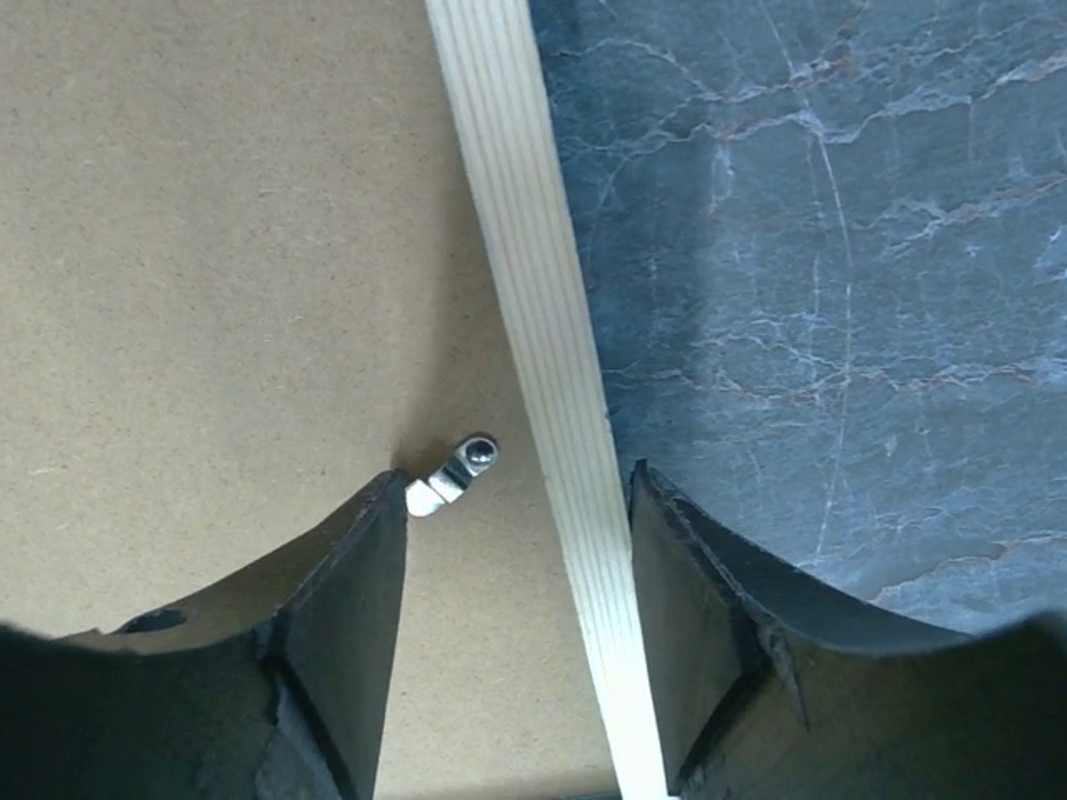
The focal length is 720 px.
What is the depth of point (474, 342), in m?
0.14
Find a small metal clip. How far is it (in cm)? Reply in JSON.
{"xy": [434, 490], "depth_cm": 15.6}
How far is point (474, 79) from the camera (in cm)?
11.8
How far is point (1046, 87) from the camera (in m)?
0.13
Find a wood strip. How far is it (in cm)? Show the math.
Location: (537, 295)
Opposite edges: (526, 404), (600, 386)
Apparent size = √((600 - 526)² + (404 - 386)²) = 76 px
True size ≈ 1.5 cm
Distance = focal length × true size / apparent size = 720 × 1.5 / 76 = 14.2 cm
